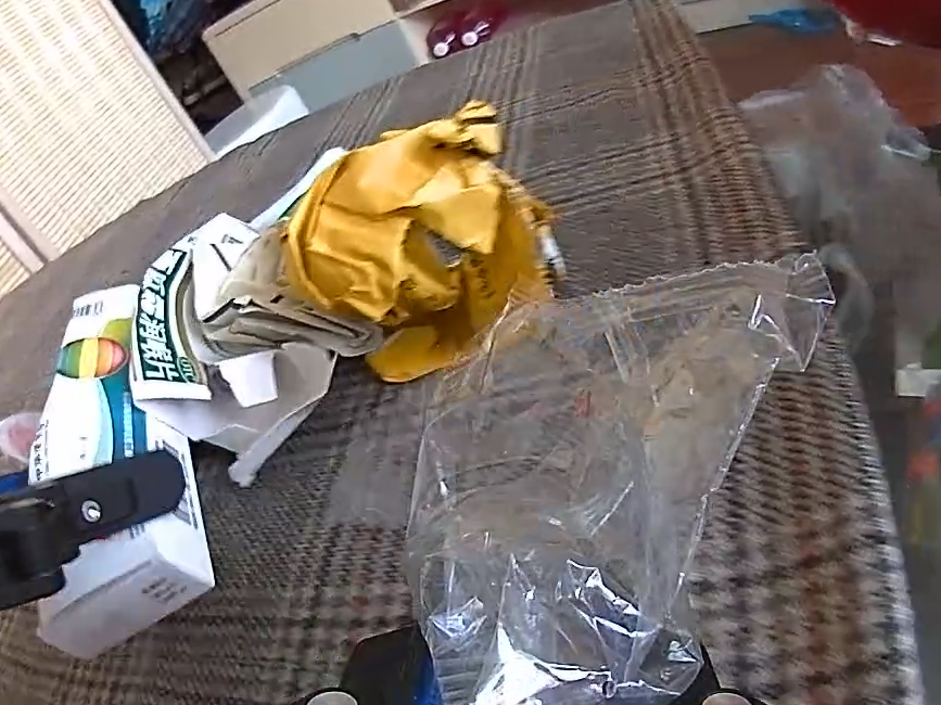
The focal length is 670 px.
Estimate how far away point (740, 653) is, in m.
0.136
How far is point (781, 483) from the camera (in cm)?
15.7
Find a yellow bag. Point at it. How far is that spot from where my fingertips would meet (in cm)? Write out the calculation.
Where the fingertips would meet: at (526, 607), depth ≈ 12.9 cm
Yellow bag: at (373, 229), depth ≈ 18.4 cm
Ahead = object depth − fingertip depth = 18.4 − 12.9 = 5.5 cm
Right of the fingertips ≈ -4.3 cm
Down from the fingertips ≈ -9.2 cm
Distance = √(ahead² + right² + down²) = √(5.5² + (-4.3)² + (-9.2)²) = 11.5 cm
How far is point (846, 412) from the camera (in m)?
0.159
